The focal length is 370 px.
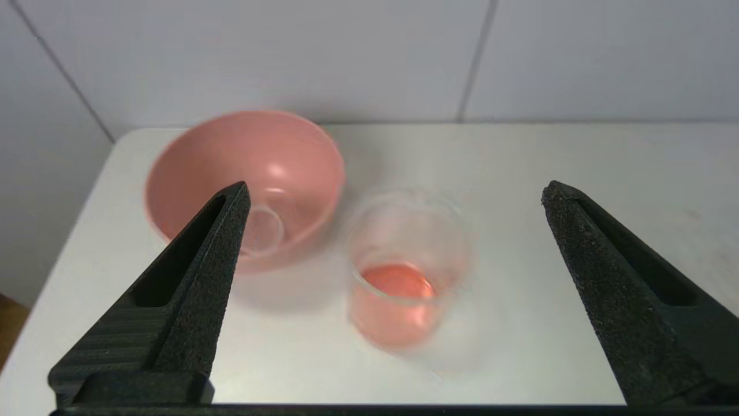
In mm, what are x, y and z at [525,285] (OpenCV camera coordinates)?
(139, 70, 324)

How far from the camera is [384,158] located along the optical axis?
0.407 metres

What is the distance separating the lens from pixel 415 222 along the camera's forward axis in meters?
0.361

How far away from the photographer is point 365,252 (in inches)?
13.39

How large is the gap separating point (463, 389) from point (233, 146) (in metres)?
0.279

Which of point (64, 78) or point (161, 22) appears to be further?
point (64, 78)

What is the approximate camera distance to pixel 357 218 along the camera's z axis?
362 millimetres

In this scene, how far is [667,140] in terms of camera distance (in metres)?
0.430

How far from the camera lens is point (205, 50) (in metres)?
0.347

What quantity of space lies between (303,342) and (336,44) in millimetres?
269

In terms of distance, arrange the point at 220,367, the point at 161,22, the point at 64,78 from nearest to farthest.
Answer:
the point at 220,367, the point at 161,22, the point at 64,78

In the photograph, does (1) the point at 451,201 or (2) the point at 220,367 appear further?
(1) the point at 451,201

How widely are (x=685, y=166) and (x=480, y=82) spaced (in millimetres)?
247

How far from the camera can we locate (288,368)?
0.281m

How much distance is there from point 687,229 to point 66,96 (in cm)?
62.8

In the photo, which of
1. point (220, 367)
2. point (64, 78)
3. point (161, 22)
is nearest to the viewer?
point (220, 367)

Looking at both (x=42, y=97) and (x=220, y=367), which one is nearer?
(x=220, y=367)

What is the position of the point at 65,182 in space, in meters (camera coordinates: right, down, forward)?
(-0.384, -0.029, 0.471)

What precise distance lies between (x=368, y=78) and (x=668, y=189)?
337 millimetres

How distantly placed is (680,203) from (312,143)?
1.239 feet

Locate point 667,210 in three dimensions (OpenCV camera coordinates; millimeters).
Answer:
(305, 5, 373)

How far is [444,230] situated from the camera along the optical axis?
356 millimetres

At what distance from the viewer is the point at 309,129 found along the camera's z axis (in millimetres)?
321
